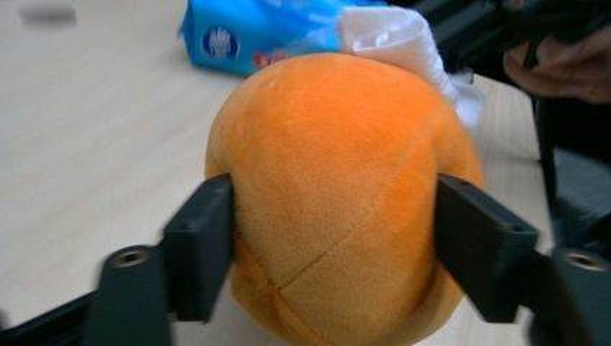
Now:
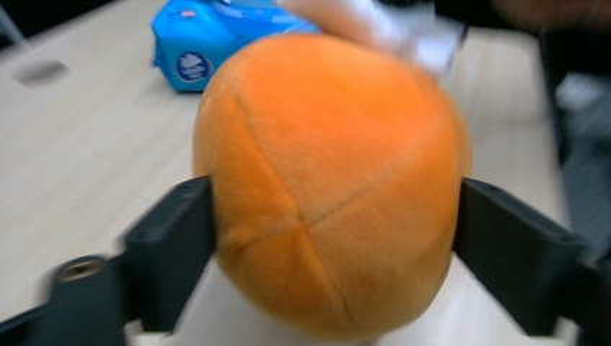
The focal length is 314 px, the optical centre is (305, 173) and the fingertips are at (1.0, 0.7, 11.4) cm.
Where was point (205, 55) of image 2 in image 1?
[236, 34]
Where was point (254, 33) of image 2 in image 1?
[291, 26]
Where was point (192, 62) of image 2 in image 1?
[220, 37]
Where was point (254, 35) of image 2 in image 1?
[291, 27]
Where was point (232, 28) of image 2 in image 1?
[270, 15]
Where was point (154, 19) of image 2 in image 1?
out of view
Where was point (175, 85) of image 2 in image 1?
[196, 59]
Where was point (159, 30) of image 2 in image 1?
[194, 2]
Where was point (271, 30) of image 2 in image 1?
[308, 27]
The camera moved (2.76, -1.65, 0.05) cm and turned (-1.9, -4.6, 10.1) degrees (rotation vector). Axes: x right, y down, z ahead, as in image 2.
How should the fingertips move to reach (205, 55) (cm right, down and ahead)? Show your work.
Match in image 1: (236, 34)
Lens distortion: small
Corrected for the turn = (236, 34) rotated by (1.9, 4.6, -10.1) degrees = (237, 36)
Shift in x = 237 - 205 = 32 px
Pixels from centre = 237 - 305 = -68 px
Depth = (focal length · move right - pixels from centre · move ahead) / shift = (314 · 2.76 - (-68) · 0.05) / 32 = (866.64 - (-3.4)) / 32 = 870.04 / 32 = 27.2 cm
Right of the camera = (x - centre x) · depth / focal length = (205 - 305) · 27.2 / 314 = -8.7 cm
Down from the camera = (y - centre y) · depth / focal length = (55 - 173) · 27.2 / 314 = -10.2 cm
Offset = (right, down, depth) - fingertips = (-8.7, -10.2, 27.2) - (1.0, 0.7, 11.4) = (-9.7, -10.9, 15.8) cm
Between the fingers? no
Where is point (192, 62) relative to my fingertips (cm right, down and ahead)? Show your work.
Match in image 1: (220, 37)
Lens distortion: small
Corrected for the turn = (220, 37) rotated by (1.9, 4.6, -10.1) degrees = (222, 42)
Shift in x = 222 - 192 = 30 px
Pixels from centre = 222 - 305 = -83 px
Depth = (focal length · move right - pixels from centre · move ahead) / shift = (314 · 2.76 - (-83) · 0.05) / 30 = (866.64 - (-4.15)) / 30 = 870.79 / 30 = 29.0 cm
Right of the camera = (x - centre x) · depth / focal length = (192 - 305) · 29.0 / 314 = -10.4 cm
Down from the camera = (y - centre y) · depth / focal length = (62 - 173) · 29.0 / 314 = -10.3 cm
Offset = (right, down, depth) - fingertips = (-10.4, -10.3, 29.0) - (1.0, 0.7, 11.4) = (-11.4, -11.0, 17.6) cm
Between the fingers? no
